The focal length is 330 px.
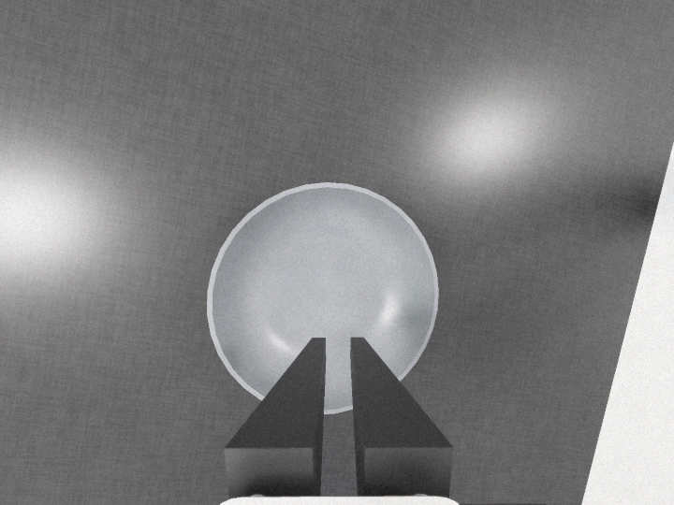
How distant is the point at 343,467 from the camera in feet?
0.873

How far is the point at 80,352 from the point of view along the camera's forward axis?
8.55 inches

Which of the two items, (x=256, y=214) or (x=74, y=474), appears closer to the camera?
(x=256, y=214)

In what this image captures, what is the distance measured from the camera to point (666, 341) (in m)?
1.219

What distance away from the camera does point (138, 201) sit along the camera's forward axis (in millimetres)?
217

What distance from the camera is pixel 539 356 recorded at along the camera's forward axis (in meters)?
0.300

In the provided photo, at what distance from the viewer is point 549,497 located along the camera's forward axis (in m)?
0.317

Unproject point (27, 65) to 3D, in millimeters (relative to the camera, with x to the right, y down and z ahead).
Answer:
(-184, -111, 198)

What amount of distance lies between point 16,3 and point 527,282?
0.404 metres

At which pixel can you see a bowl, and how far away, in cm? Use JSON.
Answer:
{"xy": [321, 287], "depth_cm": 24.5}

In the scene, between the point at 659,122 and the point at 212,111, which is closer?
the point at 212,111

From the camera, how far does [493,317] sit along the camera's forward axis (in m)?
0.286

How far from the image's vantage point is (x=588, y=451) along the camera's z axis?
0.323 m

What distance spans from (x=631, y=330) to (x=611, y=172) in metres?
1.231

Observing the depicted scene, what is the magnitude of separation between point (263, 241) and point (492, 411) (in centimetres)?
24.9

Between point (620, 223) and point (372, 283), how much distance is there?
0.808ft

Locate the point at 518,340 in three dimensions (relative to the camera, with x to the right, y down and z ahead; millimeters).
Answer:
(160, 78, 294)

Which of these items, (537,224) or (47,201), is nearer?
(47,201)
